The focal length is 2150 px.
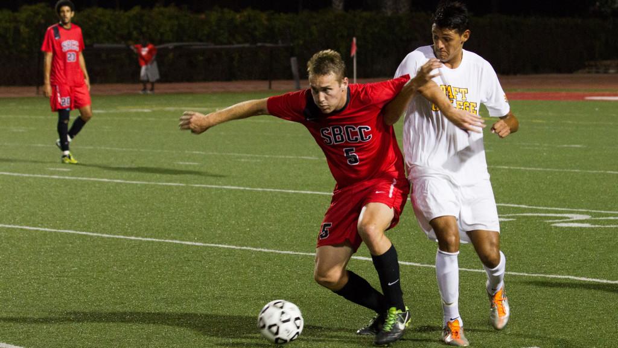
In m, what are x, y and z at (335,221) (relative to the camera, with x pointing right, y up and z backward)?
(0.15, -0.27, -12.16)

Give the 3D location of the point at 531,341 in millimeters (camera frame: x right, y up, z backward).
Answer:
(1203, -900, -11602)

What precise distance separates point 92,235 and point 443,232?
778cm

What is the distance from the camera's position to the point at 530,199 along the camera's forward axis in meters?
22.7

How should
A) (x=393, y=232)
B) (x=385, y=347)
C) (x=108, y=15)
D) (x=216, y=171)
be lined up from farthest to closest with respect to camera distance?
1. (x=108, y=15)
2. (x=216, y=171)
3. (x=393, y=232)
4. (x=385, y=347)

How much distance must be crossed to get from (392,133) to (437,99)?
884mm

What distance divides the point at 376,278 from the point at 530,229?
13.2 ft

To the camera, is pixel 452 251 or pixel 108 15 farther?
pixel 108 15

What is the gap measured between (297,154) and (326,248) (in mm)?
20428

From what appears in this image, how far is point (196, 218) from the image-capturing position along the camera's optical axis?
20.6 m

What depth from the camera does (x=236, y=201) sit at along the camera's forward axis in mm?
22719

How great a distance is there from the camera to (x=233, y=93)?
71.2 metres

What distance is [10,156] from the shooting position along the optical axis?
106 ft

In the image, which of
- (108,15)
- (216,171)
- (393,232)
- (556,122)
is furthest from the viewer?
(108,15)

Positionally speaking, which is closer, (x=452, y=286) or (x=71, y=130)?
(x=452, y=286)

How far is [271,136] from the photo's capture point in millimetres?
38937

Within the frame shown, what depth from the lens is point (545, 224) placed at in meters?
19.4

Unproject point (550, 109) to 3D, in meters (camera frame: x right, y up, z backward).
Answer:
(5.85, 1.57, -52.16)

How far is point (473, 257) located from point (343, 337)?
474 centimetres

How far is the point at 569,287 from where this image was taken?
1423cm

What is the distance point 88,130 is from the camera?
42.0 m

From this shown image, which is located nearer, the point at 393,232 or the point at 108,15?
the point at 393,232

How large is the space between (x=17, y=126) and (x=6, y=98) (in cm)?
2315
